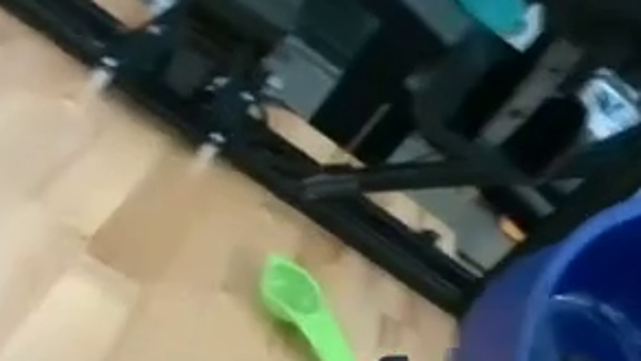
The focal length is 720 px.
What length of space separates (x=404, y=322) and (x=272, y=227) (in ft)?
0.501

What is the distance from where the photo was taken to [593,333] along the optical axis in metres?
0.159

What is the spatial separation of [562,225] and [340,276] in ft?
0.699

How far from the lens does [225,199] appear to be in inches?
25.11

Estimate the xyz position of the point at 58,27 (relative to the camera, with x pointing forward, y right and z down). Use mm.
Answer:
(653, -218, -127)

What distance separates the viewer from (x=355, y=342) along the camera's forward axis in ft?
1.952

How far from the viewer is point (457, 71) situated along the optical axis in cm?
25.5

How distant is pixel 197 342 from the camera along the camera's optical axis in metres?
0.489

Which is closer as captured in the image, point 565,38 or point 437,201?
point 565,38

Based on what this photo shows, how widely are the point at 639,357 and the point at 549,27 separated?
0.113 meters

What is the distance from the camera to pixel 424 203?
87.6 centimetres

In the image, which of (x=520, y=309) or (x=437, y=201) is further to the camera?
(x=437, y=201)

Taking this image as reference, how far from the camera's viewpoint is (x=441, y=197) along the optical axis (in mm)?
930

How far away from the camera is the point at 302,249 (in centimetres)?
65.0

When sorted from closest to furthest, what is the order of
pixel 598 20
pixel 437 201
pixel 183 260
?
pixel 598 20, pixel 183 260, pixel 437 201

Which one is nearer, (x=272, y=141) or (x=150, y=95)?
(x=150, y=95)

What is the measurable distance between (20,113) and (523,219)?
26.06 inches

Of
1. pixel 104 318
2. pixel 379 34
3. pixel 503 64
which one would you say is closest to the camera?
pixel 503 64

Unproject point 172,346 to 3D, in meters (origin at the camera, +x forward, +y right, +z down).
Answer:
(0.473, -0.095, 0.109)

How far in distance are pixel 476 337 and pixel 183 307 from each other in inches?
15.82

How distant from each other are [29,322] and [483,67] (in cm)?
30.7

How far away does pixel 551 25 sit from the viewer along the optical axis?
224mm

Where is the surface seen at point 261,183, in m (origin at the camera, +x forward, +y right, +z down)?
(0.689, -0.053, 0.005)
